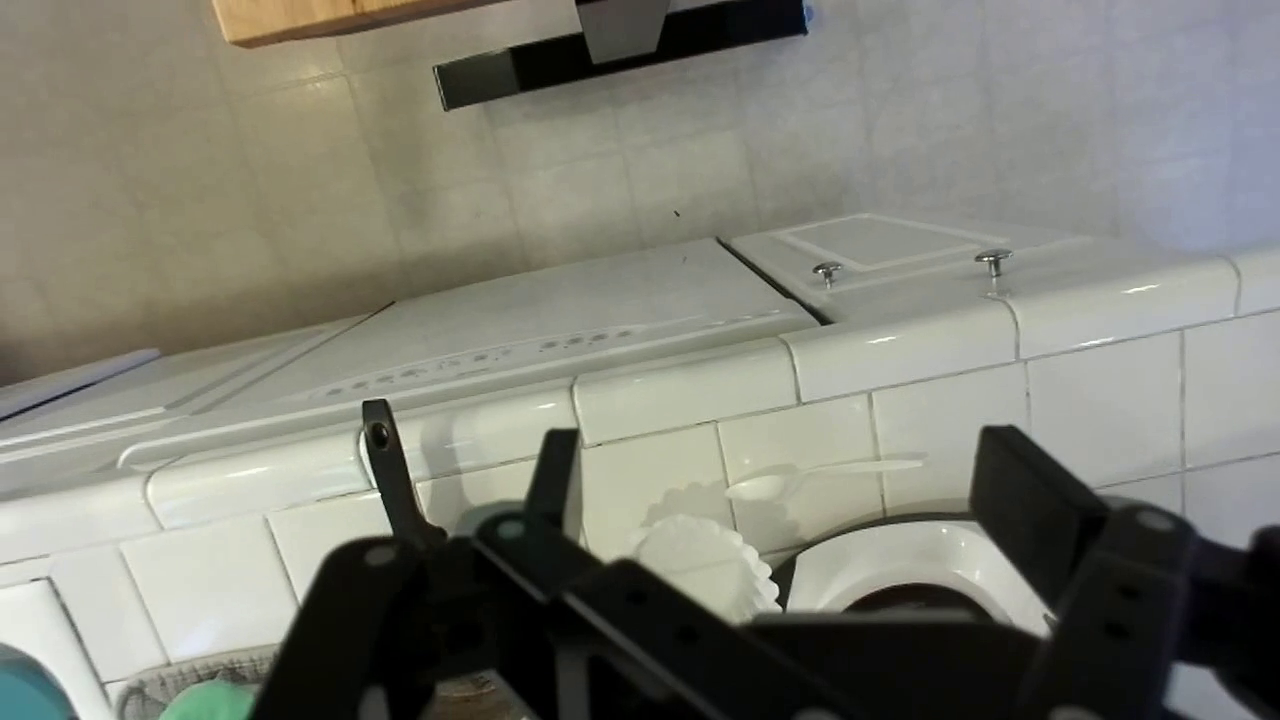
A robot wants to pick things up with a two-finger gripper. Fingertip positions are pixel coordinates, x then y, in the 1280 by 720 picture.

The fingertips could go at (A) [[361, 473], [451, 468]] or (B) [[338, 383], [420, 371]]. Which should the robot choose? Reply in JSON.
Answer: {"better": "A", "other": "off_balance"}

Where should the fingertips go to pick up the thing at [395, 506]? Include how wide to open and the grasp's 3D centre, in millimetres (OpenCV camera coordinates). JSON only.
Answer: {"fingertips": [[363, 463], [446, 460]], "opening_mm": 57, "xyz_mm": [-164, 66, 500]}

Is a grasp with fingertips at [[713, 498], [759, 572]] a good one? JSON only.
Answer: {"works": false, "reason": "finger_hits_object"}

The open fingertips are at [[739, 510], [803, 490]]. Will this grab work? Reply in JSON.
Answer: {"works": false, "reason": "finger_hits_object"}

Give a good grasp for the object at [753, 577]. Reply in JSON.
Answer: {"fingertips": [[724, 564], [776, 545]]}

